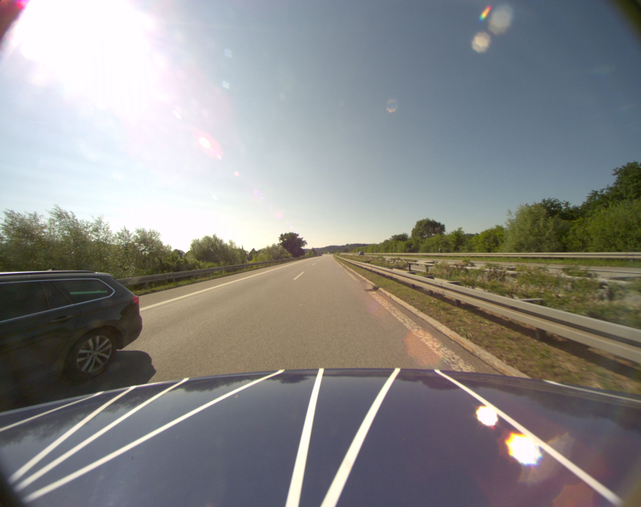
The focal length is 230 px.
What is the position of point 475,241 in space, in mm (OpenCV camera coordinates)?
(21809, -2011, 31991)

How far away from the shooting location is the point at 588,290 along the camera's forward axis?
133 inches

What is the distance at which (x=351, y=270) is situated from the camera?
19.8 m

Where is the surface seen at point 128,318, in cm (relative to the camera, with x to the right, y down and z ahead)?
(-303, 99, 354)

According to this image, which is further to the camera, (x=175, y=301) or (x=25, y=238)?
(x=25, y=238)

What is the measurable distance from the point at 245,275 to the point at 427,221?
224ft

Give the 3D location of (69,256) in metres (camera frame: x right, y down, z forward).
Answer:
(-13.81, 0.05, 12.32)

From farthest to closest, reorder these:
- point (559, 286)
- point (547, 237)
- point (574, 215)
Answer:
point (574, 215)
point (547, 237)
point (559, 286)

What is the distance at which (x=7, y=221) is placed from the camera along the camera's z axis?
12361 millimetres

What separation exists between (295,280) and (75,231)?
13.0m

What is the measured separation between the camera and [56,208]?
1308 centimetres

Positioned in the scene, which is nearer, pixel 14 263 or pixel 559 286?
pixel 559 286

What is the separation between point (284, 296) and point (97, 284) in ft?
19.6

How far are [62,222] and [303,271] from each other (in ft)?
51.5

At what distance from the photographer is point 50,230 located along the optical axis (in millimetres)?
12877

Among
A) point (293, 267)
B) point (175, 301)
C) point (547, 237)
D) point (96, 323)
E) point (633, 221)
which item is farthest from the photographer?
point (293, 267)

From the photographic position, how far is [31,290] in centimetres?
259

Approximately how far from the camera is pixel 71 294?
115 inches

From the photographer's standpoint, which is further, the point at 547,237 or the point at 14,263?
the point at 547,237

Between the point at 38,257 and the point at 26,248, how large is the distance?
2.26 feet

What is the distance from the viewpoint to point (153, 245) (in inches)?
751

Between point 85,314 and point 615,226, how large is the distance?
82.4 ft

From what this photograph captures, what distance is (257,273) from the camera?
20827 millimetres
